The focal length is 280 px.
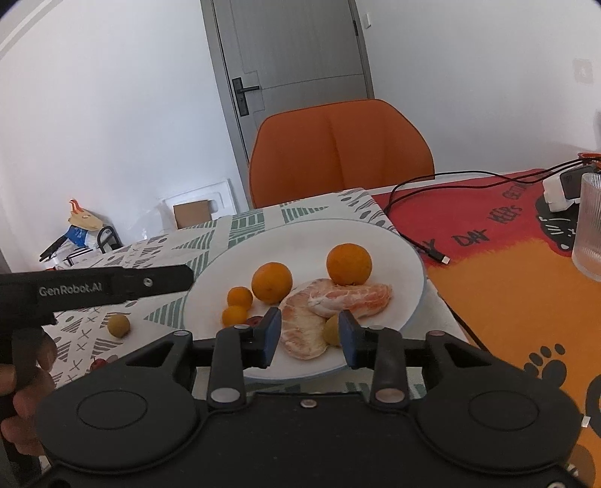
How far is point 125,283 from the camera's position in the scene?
0.379 feet

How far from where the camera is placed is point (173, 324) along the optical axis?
10.19 inches

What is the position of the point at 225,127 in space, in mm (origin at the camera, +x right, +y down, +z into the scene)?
(-479, -697, 1469)

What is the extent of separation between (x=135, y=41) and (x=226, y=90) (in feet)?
2.38

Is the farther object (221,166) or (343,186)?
(221,166)

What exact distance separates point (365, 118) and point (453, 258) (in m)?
0.55

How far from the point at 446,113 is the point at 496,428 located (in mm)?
1084

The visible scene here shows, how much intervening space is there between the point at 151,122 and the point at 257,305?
164.4 centimetres

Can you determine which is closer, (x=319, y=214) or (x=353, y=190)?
(x=319, y=214)

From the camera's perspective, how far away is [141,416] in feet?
0.14

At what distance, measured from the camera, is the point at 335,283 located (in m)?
0.25

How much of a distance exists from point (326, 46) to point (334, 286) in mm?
1608

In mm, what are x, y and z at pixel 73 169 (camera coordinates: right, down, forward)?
(-1628, -543, 1372)

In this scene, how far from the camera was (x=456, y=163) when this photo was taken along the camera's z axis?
908 mm

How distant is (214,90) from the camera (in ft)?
4.45

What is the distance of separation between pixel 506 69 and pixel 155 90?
5.567 feet

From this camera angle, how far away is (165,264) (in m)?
0.37

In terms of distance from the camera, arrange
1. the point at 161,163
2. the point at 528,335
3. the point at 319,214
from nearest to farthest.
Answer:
the point at 528,335 → the point at 319,214 → the point at 161,163

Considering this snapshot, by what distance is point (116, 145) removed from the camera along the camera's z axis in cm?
138.5

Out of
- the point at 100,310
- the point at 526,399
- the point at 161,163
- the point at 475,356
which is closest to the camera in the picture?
the point at 526,399

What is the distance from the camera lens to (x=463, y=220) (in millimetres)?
343

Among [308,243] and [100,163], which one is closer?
[308,243]

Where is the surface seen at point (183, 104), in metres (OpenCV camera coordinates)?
(-0.728, -0.836, 1.359)
